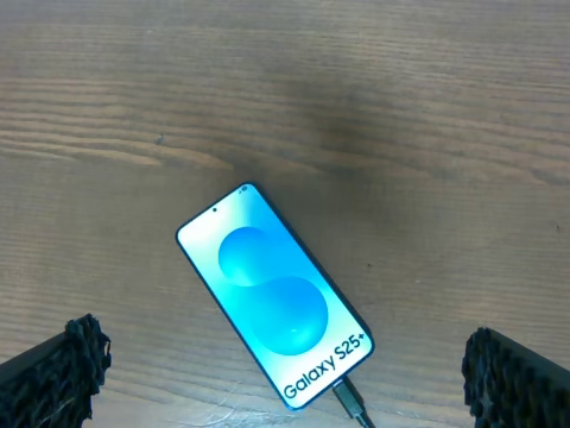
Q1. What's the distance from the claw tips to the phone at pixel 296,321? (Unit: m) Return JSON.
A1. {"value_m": 0.18}

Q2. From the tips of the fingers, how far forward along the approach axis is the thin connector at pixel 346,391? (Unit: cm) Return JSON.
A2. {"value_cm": 11}

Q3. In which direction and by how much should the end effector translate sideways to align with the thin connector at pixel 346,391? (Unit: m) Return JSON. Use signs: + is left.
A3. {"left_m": -0.04}

